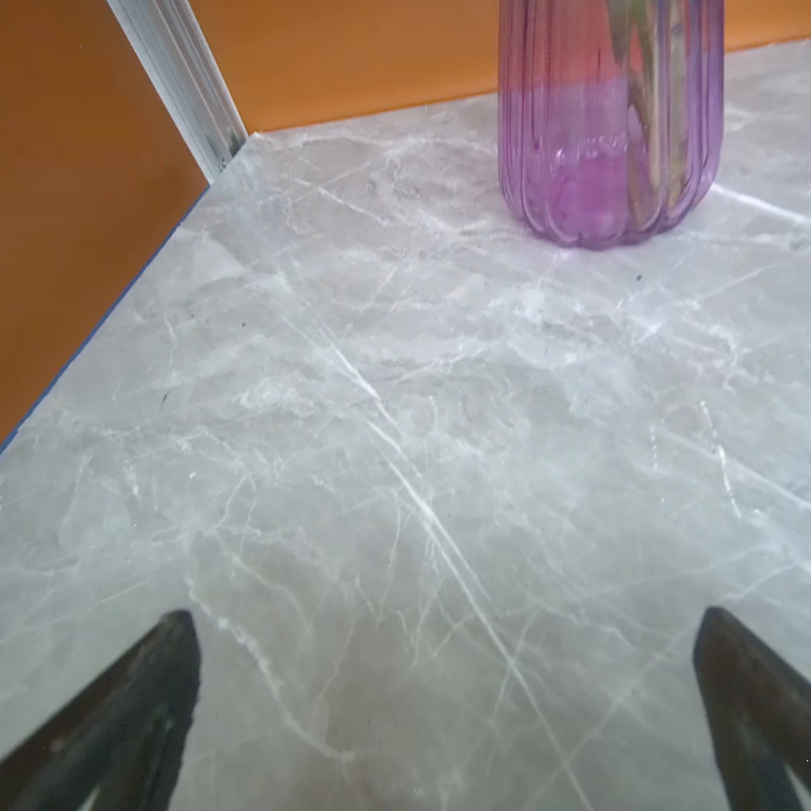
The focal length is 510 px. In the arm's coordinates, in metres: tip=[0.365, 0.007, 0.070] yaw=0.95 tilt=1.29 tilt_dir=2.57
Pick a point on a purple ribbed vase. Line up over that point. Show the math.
Purple ribbed vase: at (611, 66)
Where the gripper would land: (485, 725)
Offset right in the picture ≈ 0.075 m
Offset up in the picture ≈ 0.190 m
Picture right, in the arm's axes = (cos(yaw), sin(yaw)) = (cos(0.95), sin(0.95)) = (0.582, 0.813)
Picture up, in the arm's axes = (-sin(yaw), cos(yaw)) = (-0.813, 0.582)
Move = offset right * picture right + offset up * picture up = 0.075 * (0.582, 0.813) + 0.190 * (-0.813, 0.582) = (-0.111, 0.172) m
New position = tip + move = (0.365, 0.007) + (-0.111, 0.172) = (0.254, 0.179) m
Distance to move = sqrt((-0.111)^2 + 0.172^2) = 0.205 m
Lined up already (within 0.02 m)? 0.205 >= 0.02, so no
